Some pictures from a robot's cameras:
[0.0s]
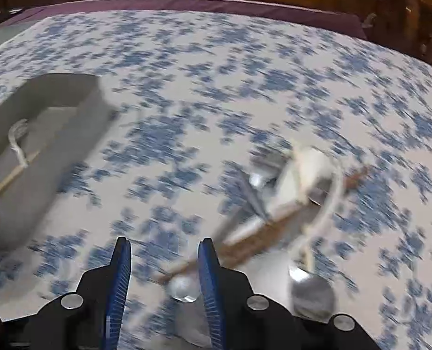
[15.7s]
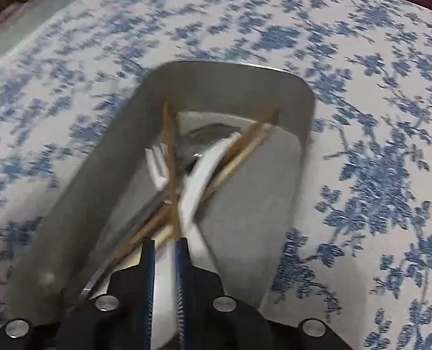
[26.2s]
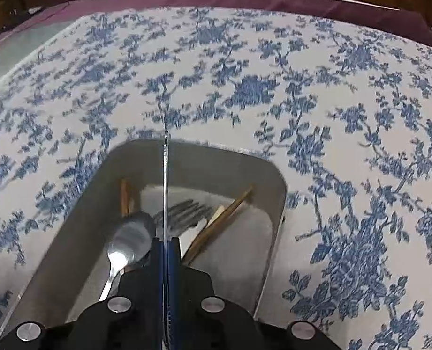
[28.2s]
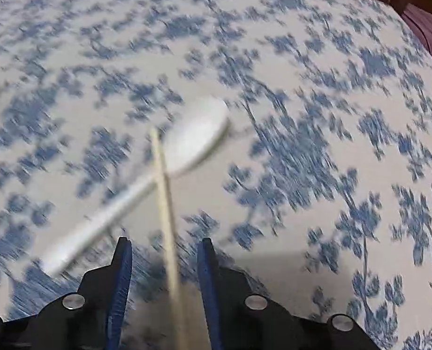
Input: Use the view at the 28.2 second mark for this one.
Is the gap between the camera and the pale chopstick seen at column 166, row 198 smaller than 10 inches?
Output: yes
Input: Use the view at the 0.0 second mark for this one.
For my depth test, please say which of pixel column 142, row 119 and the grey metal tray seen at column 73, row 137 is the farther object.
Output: pixel column 142, row 119
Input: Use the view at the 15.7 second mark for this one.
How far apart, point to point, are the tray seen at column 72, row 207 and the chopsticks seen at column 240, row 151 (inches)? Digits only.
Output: 4.8
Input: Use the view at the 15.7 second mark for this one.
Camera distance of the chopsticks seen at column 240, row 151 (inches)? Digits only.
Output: 8.3
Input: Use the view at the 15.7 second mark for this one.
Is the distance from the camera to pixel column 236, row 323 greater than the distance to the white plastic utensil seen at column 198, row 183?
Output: no
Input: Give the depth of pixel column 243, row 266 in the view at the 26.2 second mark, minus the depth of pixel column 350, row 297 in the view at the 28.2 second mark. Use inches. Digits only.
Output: 1.9
